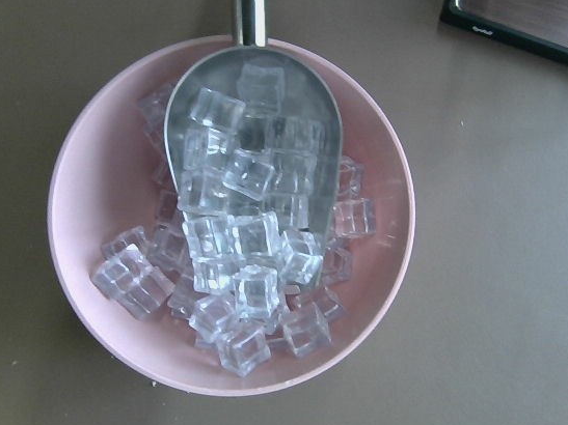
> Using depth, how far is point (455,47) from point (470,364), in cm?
25.0 centimetres
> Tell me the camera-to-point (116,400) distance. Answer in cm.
34.6 centimetres
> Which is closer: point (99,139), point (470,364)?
point (99,139)
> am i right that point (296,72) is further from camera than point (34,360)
no
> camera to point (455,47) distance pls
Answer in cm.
38.1 centimetres
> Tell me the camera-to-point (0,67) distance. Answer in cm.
35.4 centimetres
